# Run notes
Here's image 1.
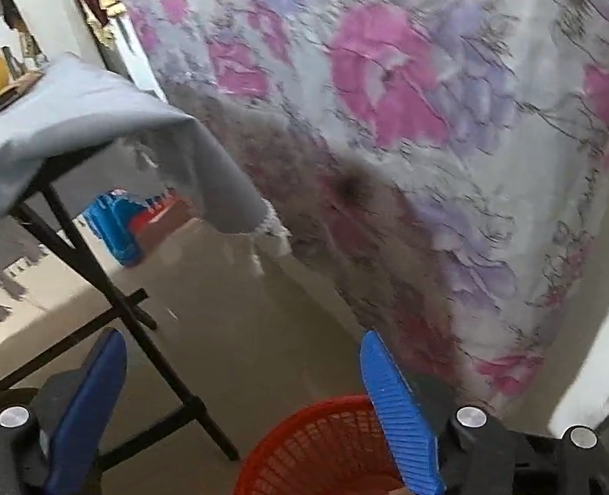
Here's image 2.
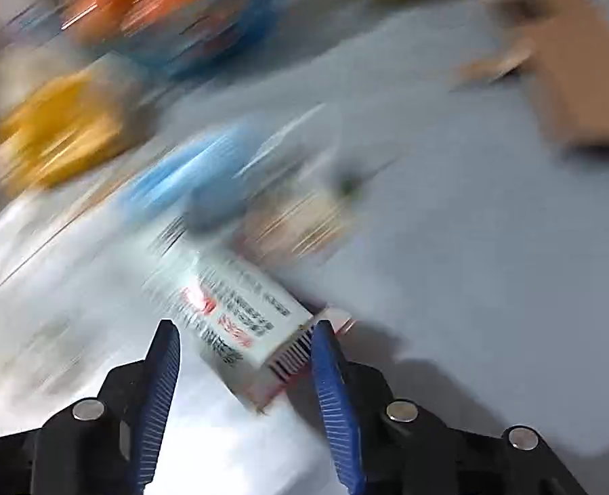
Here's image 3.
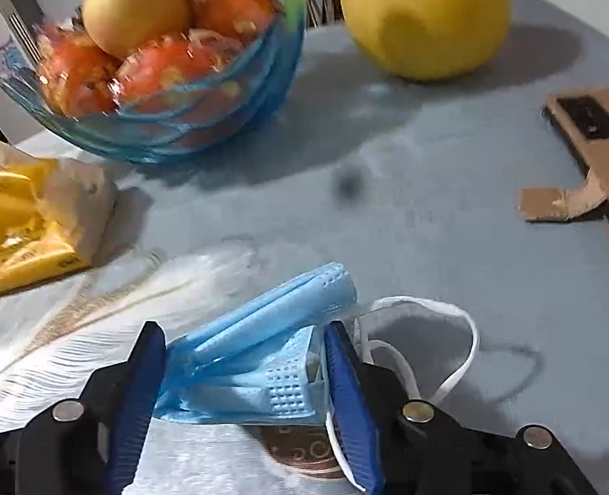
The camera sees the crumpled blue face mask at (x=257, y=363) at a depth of 116 mm.
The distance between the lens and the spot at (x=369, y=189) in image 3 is 224 mm.
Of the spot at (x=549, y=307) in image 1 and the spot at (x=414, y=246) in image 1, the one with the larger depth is the spot at (x=414, y=246) in image 1.
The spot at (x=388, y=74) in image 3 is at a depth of 310 mm.
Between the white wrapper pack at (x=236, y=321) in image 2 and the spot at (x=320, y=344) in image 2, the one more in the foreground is the spot at (x=320, y=344) in image 2.
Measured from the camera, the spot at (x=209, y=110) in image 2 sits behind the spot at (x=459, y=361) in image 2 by 161 mm.
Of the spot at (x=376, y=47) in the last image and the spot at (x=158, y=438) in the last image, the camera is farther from the spot at (x=376, y=47) in the last image.
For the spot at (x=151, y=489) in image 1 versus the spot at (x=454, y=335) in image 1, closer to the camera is the spot at (x=454, y=335) in image 1.
